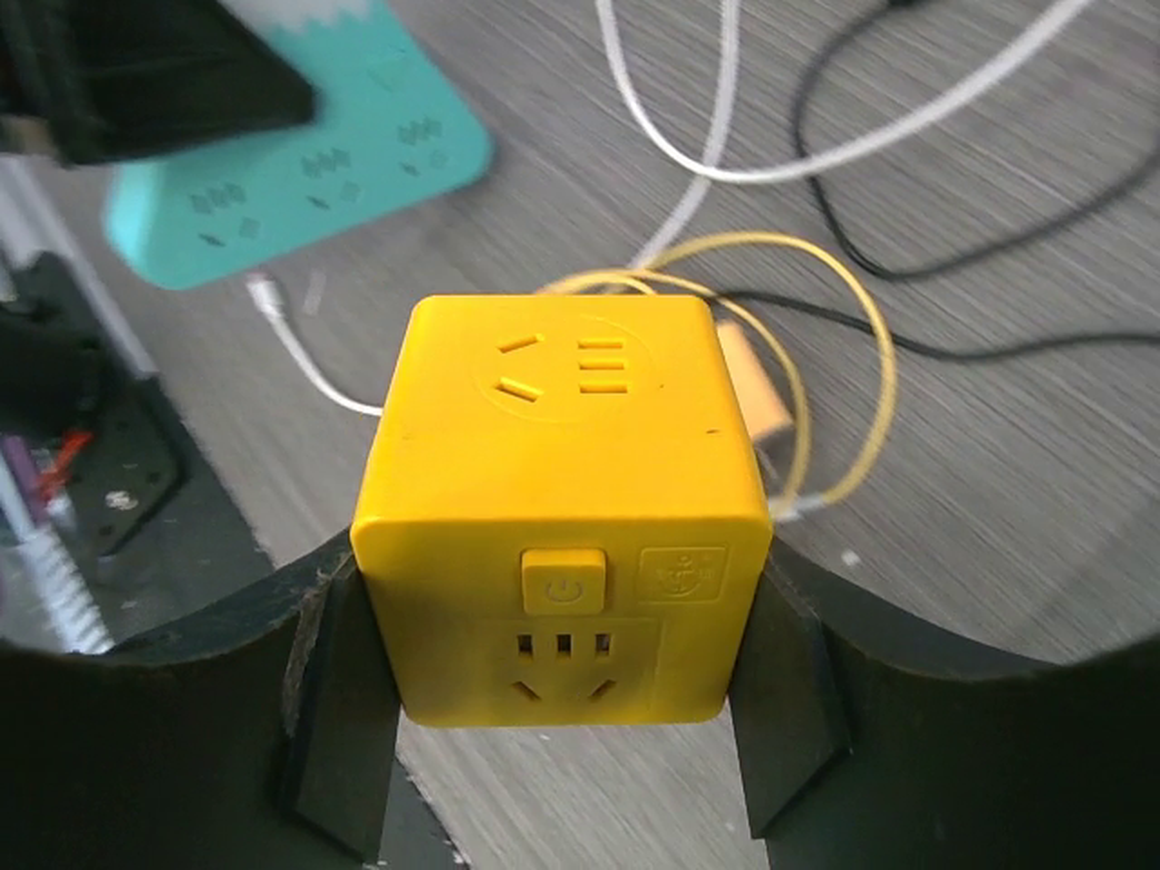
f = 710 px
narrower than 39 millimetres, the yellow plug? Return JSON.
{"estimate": false}
